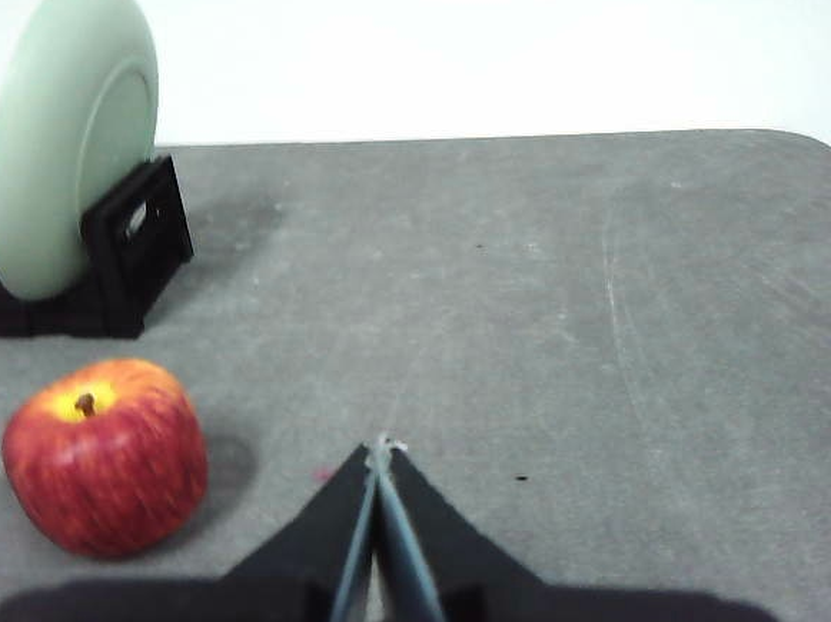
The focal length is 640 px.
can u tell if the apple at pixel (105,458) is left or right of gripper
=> Left
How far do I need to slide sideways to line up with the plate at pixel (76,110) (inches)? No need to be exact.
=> Left by 6 in
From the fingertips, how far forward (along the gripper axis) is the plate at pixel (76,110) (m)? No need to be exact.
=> 0.23 m
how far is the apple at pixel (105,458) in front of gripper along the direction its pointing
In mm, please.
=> 80 mm
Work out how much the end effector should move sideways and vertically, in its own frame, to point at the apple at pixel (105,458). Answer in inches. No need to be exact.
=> Left by 4 in, down by 2 in
